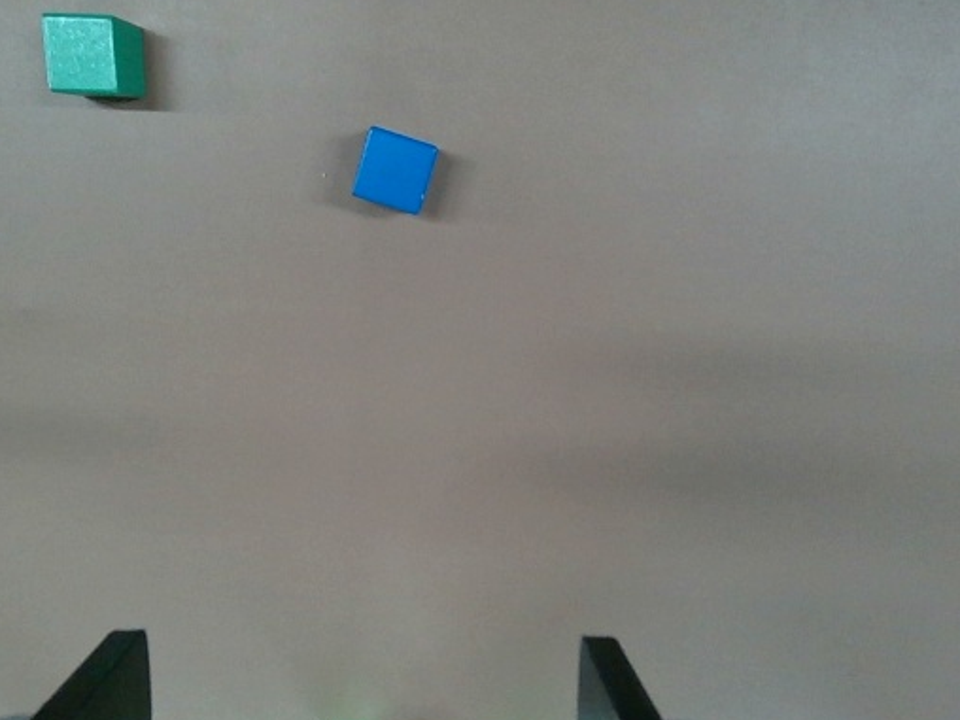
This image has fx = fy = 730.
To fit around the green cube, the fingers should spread 6 cm.
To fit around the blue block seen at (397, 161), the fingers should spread 5 cm.
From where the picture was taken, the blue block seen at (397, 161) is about 51 cm away.
